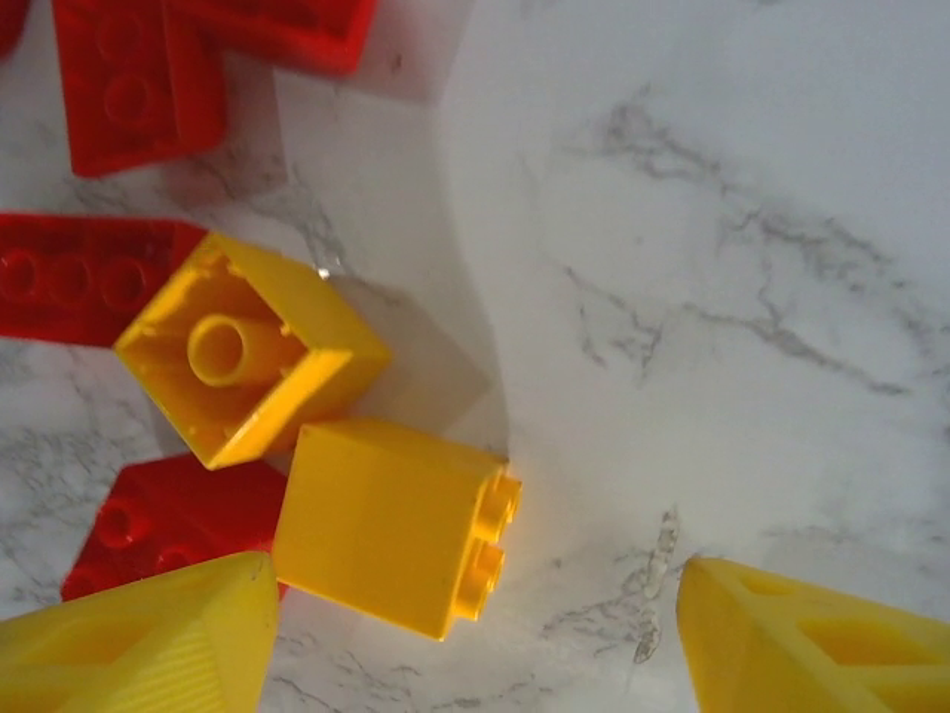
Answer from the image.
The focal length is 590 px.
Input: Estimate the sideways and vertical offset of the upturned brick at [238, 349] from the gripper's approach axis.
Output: Move 4.7 cm left and 2.7 cm up.
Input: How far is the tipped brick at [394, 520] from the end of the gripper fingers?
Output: About 2.4 cm from the tipped brick at [394, 520].
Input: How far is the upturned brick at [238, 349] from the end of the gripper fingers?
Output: About 6.3 cm from the upturned brick at [238, 349].
